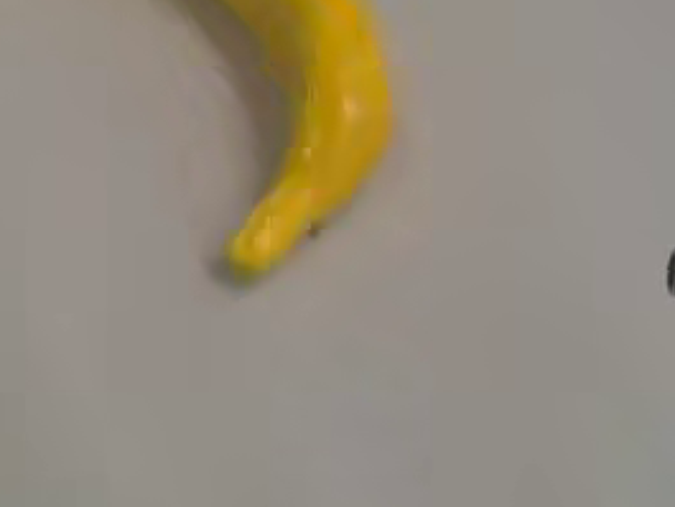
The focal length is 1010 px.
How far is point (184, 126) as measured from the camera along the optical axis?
258 millimetres

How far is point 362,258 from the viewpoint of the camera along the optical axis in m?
0.25

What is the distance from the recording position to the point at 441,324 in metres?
0.24

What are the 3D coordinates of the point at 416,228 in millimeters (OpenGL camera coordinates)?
(20, 7, -260)

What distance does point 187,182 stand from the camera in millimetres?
248

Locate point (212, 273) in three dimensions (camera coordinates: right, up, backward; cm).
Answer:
(-2.9, -0.5, -23.5)

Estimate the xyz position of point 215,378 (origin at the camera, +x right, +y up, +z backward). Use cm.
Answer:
(-2.7, -2.7, -22.0)

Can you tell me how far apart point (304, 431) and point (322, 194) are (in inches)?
2.18

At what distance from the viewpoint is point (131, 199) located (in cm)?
24.0

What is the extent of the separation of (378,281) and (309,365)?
31mm

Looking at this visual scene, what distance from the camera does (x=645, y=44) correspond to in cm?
33.3

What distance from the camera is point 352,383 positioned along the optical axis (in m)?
0.23

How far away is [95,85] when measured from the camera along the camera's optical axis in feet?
0.84

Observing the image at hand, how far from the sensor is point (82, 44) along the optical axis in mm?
264
